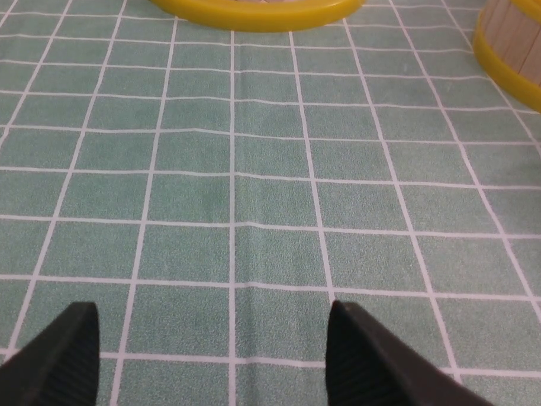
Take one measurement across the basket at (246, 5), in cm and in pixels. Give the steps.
True span ~ 18.1 cm
Edge pixels: (158, 5), (360, 5)
Span in pixels = 360 - 158 = 202 px
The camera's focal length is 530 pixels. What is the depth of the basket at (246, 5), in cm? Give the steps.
Distance from the camera = focal length * true span / span in pixels = 530 * 18.1 / 202 = 47.5 cm
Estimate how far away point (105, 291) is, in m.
0.267
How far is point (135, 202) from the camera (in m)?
0.311
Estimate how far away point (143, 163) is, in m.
0.335
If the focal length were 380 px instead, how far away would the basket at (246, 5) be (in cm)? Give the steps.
Distance from the camera = focal length * true span / span in pixels = 380 * 18.1 / 202 = 34.0 cm
